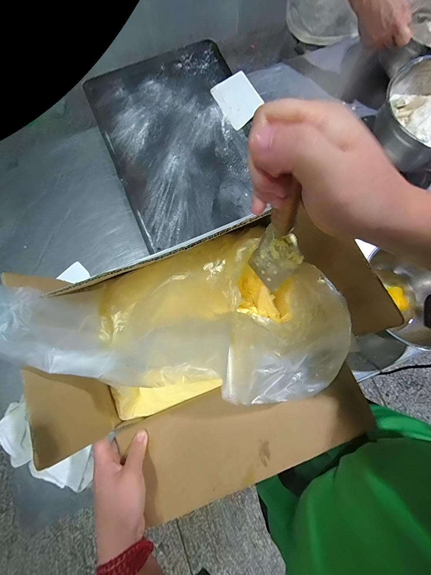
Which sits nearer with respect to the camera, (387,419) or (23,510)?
(387,419)

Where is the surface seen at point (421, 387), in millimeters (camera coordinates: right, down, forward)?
(1033, 498, 1221)

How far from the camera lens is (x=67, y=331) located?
0.333 m

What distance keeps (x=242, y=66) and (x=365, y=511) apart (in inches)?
86.41

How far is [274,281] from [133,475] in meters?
0.337

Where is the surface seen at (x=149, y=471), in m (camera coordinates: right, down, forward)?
(-0.094, 0.262, 0.349)

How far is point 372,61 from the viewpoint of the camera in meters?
0.644

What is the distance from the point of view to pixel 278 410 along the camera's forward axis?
36.7 centimetres

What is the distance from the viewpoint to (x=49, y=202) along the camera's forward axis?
25.00 inches

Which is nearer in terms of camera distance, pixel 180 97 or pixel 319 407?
pixel 319 407

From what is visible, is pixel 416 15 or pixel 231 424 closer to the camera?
pixel 231 424

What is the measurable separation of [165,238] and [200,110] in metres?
0.377

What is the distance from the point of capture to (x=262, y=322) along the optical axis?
400mm

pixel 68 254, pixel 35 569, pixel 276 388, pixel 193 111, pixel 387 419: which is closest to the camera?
pixel 276 388

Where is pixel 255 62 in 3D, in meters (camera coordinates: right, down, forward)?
(0.265, -1.493, 1.618)

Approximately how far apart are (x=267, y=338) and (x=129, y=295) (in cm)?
26.1

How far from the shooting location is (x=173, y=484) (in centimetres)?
34.4

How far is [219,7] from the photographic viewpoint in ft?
4.629

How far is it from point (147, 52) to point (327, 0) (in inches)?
51.15

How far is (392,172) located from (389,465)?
1.050ft

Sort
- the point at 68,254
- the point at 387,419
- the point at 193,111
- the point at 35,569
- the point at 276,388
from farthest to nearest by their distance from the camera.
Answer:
1. the point at 35,569
2. the point at 193,111
3. the point at 68,254
4. the point at 387,419
5. the point at 276,388

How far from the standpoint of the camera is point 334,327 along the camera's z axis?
1.079 ft

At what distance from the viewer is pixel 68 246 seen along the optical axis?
605 mm
